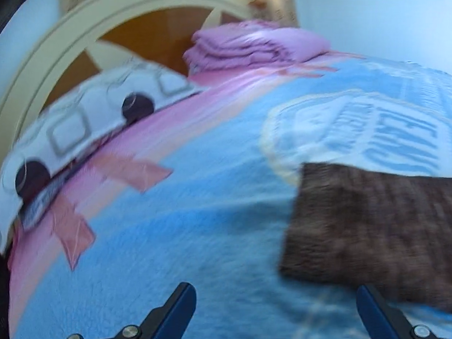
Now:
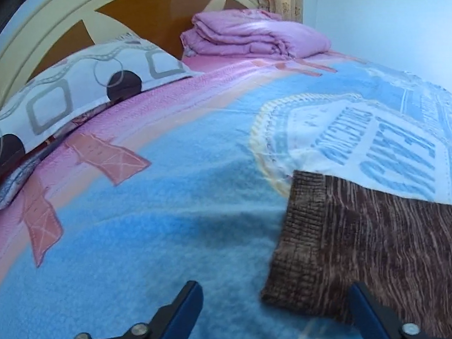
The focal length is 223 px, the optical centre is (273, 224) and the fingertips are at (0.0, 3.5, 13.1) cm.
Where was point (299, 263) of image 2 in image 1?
[311, 238]
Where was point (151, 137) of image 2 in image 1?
[170, 149]
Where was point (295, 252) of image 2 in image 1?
[307, 230]
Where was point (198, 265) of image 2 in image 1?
[221, 250]
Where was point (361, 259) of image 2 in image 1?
[369, 232]
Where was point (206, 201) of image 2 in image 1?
[225, 197]
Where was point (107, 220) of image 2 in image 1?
[136, 222]
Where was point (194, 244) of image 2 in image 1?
[217, 233]
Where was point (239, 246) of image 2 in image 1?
[257, 230]
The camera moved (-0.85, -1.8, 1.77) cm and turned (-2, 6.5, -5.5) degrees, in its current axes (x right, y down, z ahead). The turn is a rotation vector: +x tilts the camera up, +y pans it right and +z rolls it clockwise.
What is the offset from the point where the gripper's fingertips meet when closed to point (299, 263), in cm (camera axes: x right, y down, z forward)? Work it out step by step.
Same point in image 1: (311, 238)
Lens distortion: small
Without the rotation = (311, 238) rotated by (2, -6.5, 5.5) degrees = (284, 232)
Disparity in y = 232 - 263 = -31 px
Pixels from centre = 232 - 224 = 8 px
Depth = (focal length * move down - pixels from centre * move ahead) / disparity = (223 * (-1.8) - 8 * 1.77) / (-31) = (-401.4 - 14.16) / (-31) = -415.56 / (-31) = 13.4 cm
Right of the camera = (x - centre x) * depth / focal length = (299 - 273) * 13.4 / 223 = 1.6 cm
Down from the camera = (y - centre y) * depth / focal length = (263 - 224) * 13.4 / 223 = 2.3 cm
Offset = (right, down, depth) - fingertips = (1.6, 2.3, 13.4) - (0.0, 3.5, 13.1) = (1.6, -1.2, 0.3) cm
If I closed now, would that point be between the fingertips? maybe
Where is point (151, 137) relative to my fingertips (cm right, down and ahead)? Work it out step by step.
Same point in image 1: (170, 149)
Lens distortion: too large to triangulate
Estimated depth ~ 23.0 cm
Right of the camera ~ -15.1 cm
Down from the camera ~ -10.7 cm
Offset = (right, down, depth) - fingertips = (-15.1, -10.7, 23.0) - (0.0, 3.5, 13.1) = (-15.1, -14.2, 9.9) cm
If I closed now, would that point be between the fingertips? no
